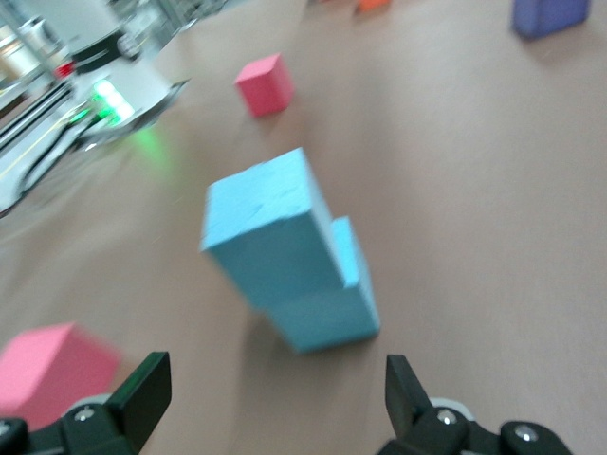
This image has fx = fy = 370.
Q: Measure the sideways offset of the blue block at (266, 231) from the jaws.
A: Left by 0.3 inches.
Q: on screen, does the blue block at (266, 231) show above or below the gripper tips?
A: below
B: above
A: B
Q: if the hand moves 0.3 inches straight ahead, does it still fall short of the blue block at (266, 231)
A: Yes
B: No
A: A
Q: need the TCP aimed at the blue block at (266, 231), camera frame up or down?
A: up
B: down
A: A
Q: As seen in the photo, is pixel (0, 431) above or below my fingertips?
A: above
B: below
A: B
